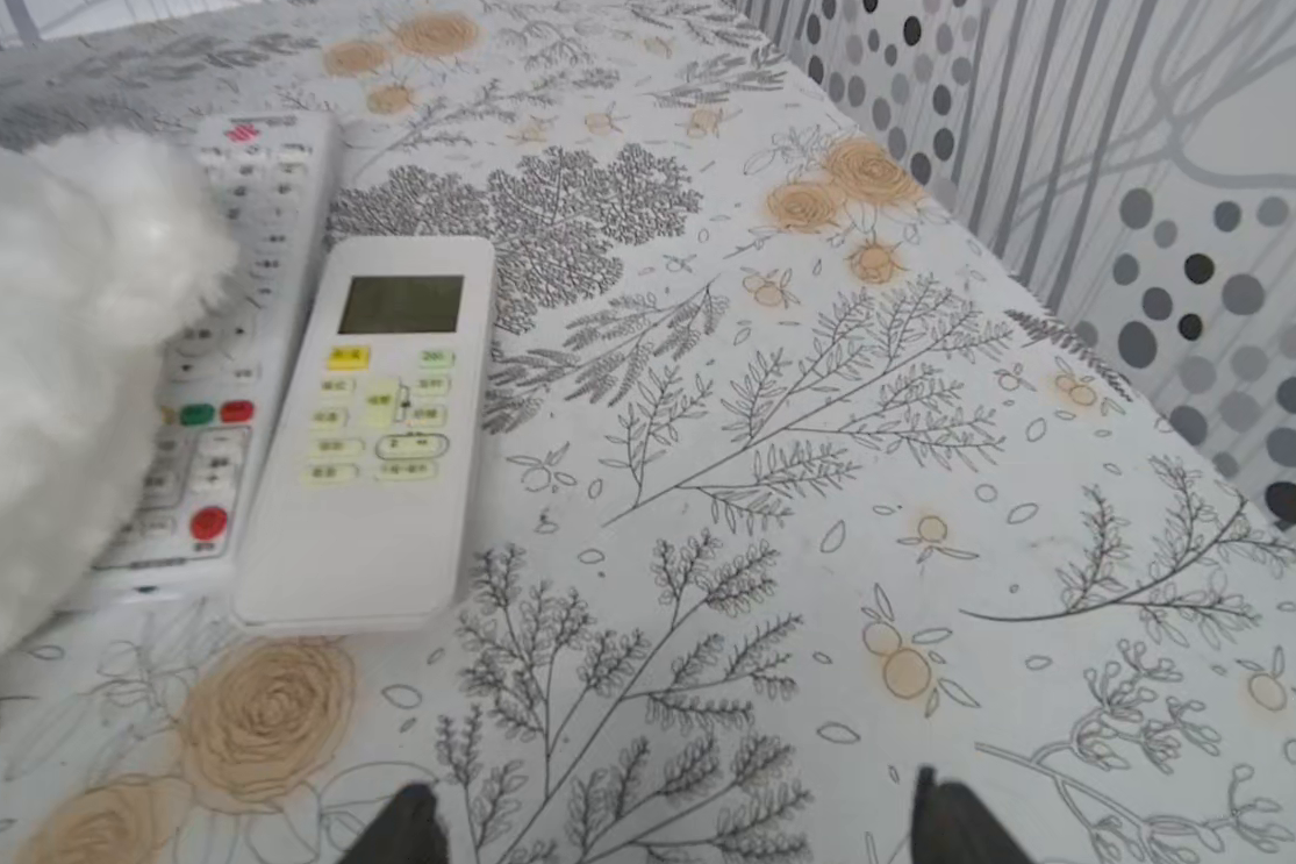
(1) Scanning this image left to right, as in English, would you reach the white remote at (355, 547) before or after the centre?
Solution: before
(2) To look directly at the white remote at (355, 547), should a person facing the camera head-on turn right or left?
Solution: right
